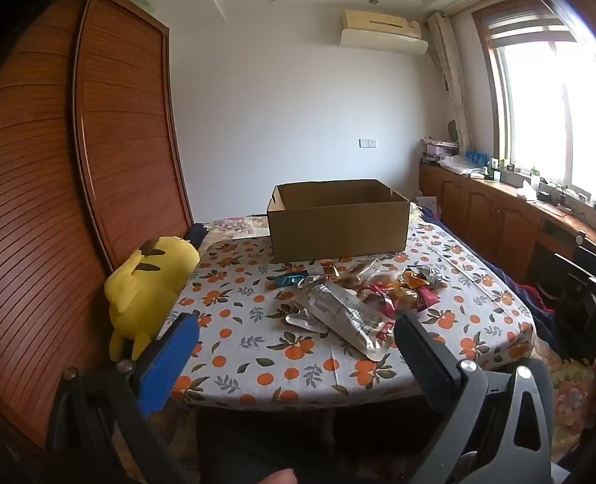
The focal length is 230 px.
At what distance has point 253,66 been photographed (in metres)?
1.683

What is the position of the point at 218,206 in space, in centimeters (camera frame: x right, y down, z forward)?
(-80.2, -36.3, 225.9)

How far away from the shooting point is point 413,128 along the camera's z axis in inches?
78.20

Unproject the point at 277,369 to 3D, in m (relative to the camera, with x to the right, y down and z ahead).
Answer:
(-0.026, 0.165, 0.269)

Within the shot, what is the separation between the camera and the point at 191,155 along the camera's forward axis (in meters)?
2.012

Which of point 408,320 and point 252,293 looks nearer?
point 408,320

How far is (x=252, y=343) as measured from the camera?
312 mm

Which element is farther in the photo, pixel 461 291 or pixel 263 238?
pixel 263 238

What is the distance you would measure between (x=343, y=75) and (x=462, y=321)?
225.1 centimetres

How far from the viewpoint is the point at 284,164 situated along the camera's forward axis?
2.124 metres

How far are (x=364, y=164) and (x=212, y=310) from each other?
6.997 feet

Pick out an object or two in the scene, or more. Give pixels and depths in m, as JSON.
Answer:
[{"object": "open box", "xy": [337, 221], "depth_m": 0.468}, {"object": "snacks", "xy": [342, 308], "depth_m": 0.327}, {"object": "worktop", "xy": [261, 361], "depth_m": 0.281}]

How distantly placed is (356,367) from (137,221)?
0.925m

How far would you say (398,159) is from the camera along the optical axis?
2130 millimetres

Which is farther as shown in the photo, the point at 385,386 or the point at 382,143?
the point at 382,143

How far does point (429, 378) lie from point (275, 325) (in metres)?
0.300

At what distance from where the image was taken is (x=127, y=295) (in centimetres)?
49.2

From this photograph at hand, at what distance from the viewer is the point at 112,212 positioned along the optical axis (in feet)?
2.047
